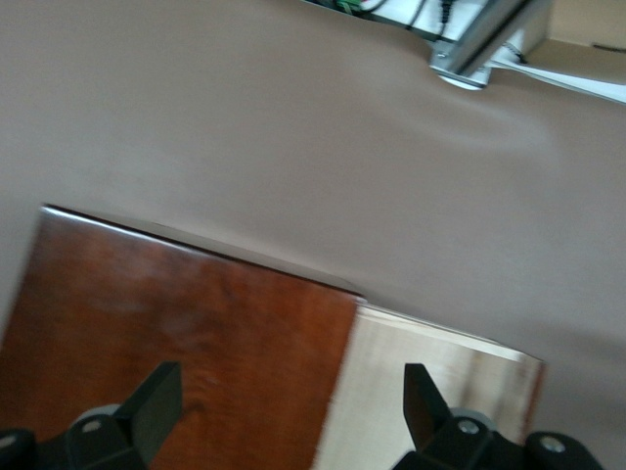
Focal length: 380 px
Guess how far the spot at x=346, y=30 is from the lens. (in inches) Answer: Close to 20.4 inches.
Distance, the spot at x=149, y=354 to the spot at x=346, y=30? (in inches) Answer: Around 18.5 inches, point to point.
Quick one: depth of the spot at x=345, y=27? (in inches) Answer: Its depth is about 20.4 inches.
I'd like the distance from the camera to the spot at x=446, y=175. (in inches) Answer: Looks like 20.4 inches.
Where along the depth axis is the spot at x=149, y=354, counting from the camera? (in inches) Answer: Approximately 11.3 inches.
